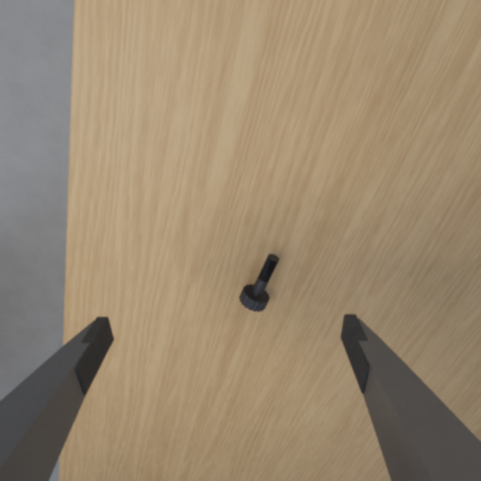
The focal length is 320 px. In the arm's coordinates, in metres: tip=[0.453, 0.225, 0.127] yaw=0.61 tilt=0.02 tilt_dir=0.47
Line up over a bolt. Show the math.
Bolt: at (256, 293)
Going straight down, the gripper lands at: (231, 227)
Gap right in the picture ≈ 0.020 m
Gap up in the picture ≈ -0.052 m
Picture right, in the arm's axes = (cos(yaw), sin(yaw)) = (cos(0.61), sin(0.61)) = (0.820, 0.573)
Picture up, in the arm's axes = (-sin(yaw), cos(yaw)) = (-0.573, 0.820)
Move = gap right * picture right + gap up * picture up = 0.020 * (0.820, 0.573) + (-0.052) * (-0.573, 0.820) = (0.046, -0.031) m
Target = tip + move = (0.453, 0.225) + (0.046, -0.031) = (0.499, 0.194) m
Distance to move = sqrt(0.046^2 + (-0.031)^2) = 0.055 m
Lined up before the move (within 0.02 m)? 0.055 >= 0.02, so no
